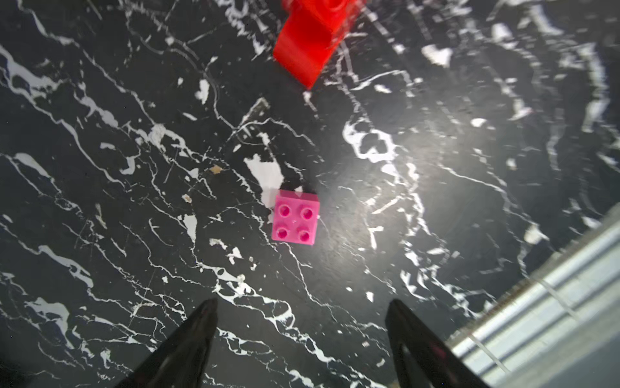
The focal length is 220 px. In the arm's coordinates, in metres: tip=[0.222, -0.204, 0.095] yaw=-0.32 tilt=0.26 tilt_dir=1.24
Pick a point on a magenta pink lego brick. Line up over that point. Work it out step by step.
Magenta pink lego brick: pixel (295, 212)
Going straight down, the gripper lands at: (302, 244)
Error right in the image ≈ -0.005 m
Error up in the image ≈ 0.022 m
Image right, in the arm's axes = (cos(yaw), sin(yaw)) = (cos(-0.32), sin(-0.32)) = (0.949, -0.315)
Image up, in the arm's axes = (-sin(yaw), cos(yaw)) = (0.315, 0.949)
Move = error right · image right + error up · image up = -0.005 · (0.949, -0.315) + 0.022 · (0.315, 0.949) = (0.002, 0.022) m
Target = tip + move = (0.222, -0.204) + (0.002, 0.022) = (0.224, -0.182) m
Distance to move = √(0.002² + 0.022²) = 0.022 m
Lined up before the move (within 0.02 m)? 0.022 ≥ 0.02, so no
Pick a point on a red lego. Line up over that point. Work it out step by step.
Red lego: pixel (324, 20)
Going straight down, the gripper lands at: (302, 244)
Error right in the image ≈ 0.010 m
Error up in the image ≈ 0.117 m
Image right, in the arm's axes = (cos(yaw), sin(yaw)) = (cos(-0.32), sin(-0.32)) = (0.949, -0.315)
Image up, in the arm's axes = (-sin(yaw), cos(yaw)) = (0.315, 0.949)
Move = error right · image right + error up · image up = 0.010 · (0.949, -0.315) + 0.117 · (0.315, 0.949) = (0.046, 0.108) m
Target = tip + move = (0.222, -0.204) + (0.046, 0.108) = (0.268, -0.096) m
Distance to move = √(0.046² + 0.108²) = 0.117 m
Lined up before the move (within 0.02 m)? 0.117 ≥ 0.02, so no
